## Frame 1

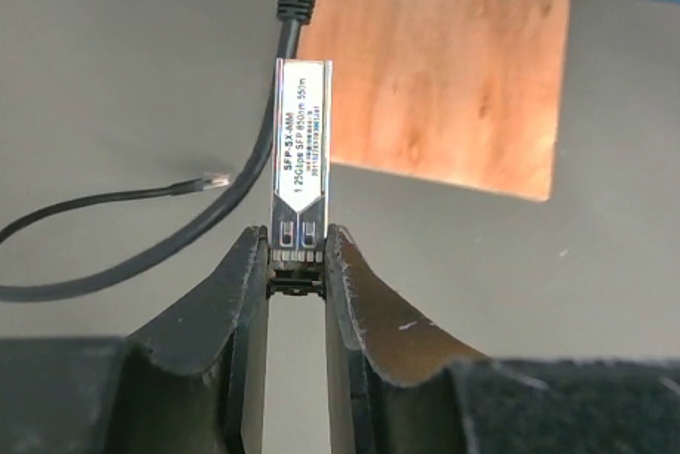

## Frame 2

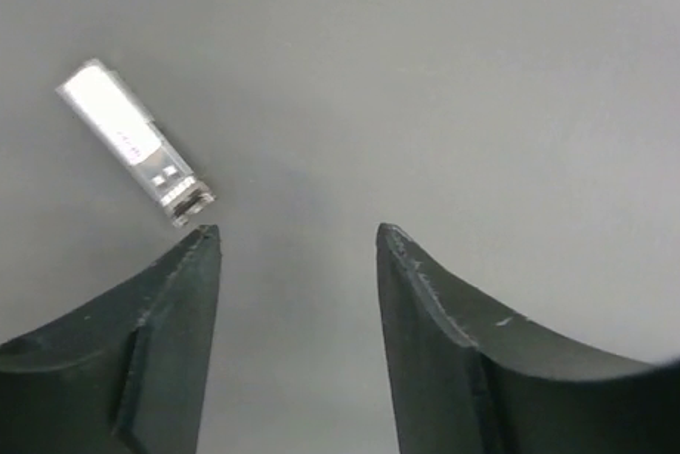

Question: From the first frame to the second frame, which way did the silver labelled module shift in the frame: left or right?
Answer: Left.

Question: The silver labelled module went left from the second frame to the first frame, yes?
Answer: No.

